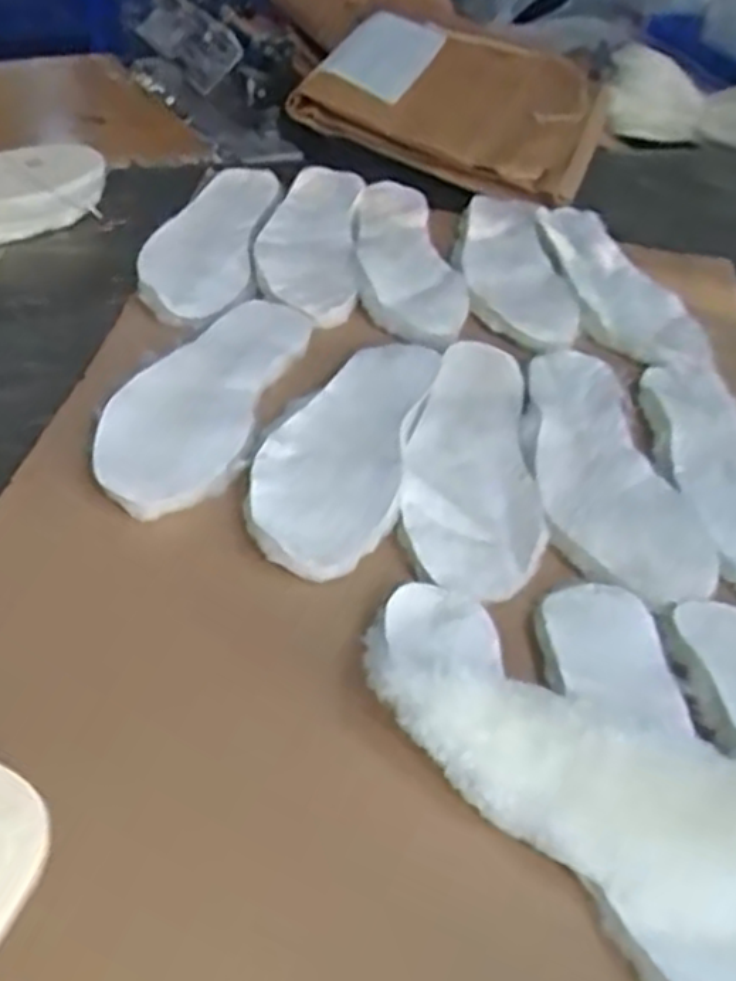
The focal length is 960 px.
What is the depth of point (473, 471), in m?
0.621
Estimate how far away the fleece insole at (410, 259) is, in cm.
82.9
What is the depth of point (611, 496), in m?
0.623
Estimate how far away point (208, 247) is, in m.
0.796
